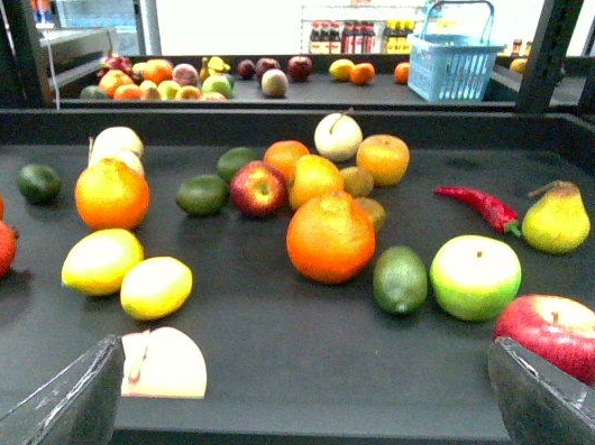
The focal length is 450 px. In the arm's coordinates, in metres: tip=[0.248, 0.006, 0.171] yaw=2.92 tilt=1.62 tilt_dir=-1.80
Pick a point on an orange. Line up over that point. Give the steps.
Orange: at (329, 235)
Where the gripper would land: below the picture
Offset right in the picture ≈ 0.059 m
Offset up in the picture ≈ 0.373 m
Picture right, in the arm's axes = (cos(yaw), sin(yaw)) = (cos(2.92), sin(2.92)) = (-0.976, 0.220)
Picture up, in the arm's axes = (-sin(yaw), cos(yaw)) = (-0.220, -0.976)
Move = offset right × picture right + offset up × picture up = 0.059 × (-0.976, 0.220) + 0.373 × (-0.220, -0.976) = (-0.140, -0.351) m
Target = tip + move = (0.248, 0.006) + (-0.140, -0.351) = (0.108, -0.345) m
Length of the move = √((-0.140)² + (-0.351)²) = 0.378 m
Lined up to begin with (within 0.02 m)? 0.378 ≥ 0.02, so no
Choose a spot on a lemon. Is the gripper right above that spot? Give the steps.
Lemon: at (157, 286)
Where the gripper would land: below the picture
Offset right in the picture ≈ -0.122 m
Offset up in the picture ≈ 0.311 m
Picture right, in the arm's axes = (cos(yaw), sin(yaw)) = (cos(2.92), sin(2.92)) = (-0.976, 0.220)
Picture up, in the arm's axes = (-sin(yaw), cos(yaw)) = (-0.220, -0.976)
Move = offset right × picture right + offset up × picture up = -0.122 × (-0.976, 0.220) + 0.311 × (-0.220, -0.976) = (0.051, -0.330) m
Target = tip + move = (0.248, 0.006) + (0.051, -0.330) = (0.299, -0.324) m
Length of the move = √(0.051² + (-0.330)²) = 0.334 m
Lined up (within 0.02 m)? 0.334 ≥ 0.02, so no
